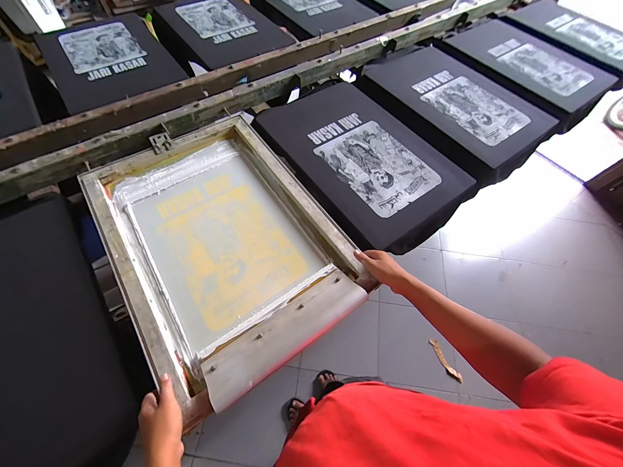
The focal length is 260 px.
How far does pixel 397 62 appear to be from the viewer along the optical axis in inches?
42.38

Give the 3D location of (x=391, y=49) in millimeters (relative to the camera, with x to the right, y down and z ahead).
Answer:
(340, -778, 1107)

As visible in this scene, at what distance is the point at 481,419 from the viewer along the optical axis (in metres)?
0.240

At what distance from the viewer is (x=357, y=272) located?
590 millimetres

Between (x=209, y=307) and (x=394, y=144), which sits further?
(x=394, y=144)

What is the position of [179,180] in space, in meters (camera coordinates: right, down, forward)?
(-0.361, -0.145, 0.718)

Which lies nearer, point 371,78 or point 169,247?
point 169,247

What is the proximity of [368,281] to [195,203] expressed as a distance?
48.2cm

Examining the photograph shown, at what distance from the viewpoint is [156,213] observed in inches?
25.96

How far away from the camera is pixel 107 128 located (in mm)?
803

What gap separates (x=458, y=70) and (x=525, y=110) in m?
0.289

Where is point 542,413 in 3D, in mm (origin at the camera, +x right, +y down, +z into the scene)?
(213, 166, 241)

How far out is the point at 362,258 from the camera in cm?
56.2

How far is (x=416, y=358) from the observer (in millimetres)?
1353

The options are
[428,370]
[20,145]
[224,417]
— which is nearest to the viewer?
[20,145]

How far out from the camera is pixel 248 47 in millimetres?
1067

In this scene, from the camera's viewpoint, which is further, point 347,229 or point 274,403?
point 274,403

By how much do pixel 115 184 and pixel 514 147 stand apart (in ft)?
4.119

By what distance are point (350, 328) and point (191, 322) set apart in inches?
43.59

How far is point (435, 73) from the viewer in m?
1.043

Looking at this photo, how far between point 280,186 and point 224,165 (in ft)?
0.580

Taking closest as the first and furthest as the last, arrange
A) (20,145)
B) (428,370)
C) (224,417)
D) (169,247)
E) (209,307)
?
(209,307) → (169,247) → (20,145) → (224,417) → (428,370)

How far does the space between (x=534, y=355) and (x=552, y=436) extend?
0.640 feet
